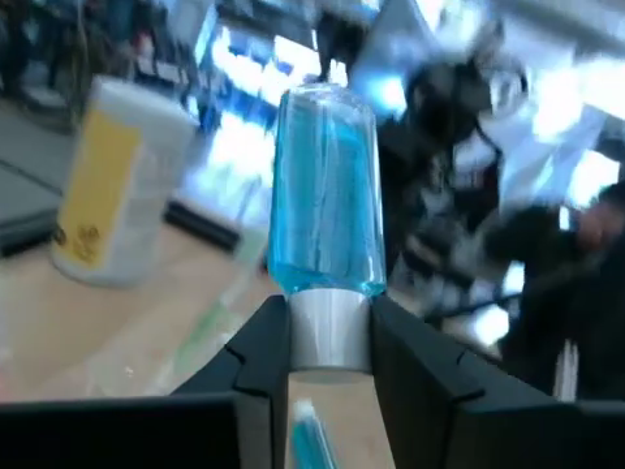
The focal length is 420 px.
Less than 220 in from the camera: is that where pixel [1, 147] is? yep
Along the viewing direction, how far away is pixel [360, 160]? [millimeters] around 119 mm
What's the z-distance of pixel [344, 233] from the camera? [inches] around 4.3 in
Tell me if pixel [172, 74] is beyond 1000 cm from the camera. nope
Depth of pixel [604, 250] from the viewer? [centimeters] around 64.6 cm
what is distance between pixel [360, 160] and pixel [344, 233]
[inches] around 0.9 in
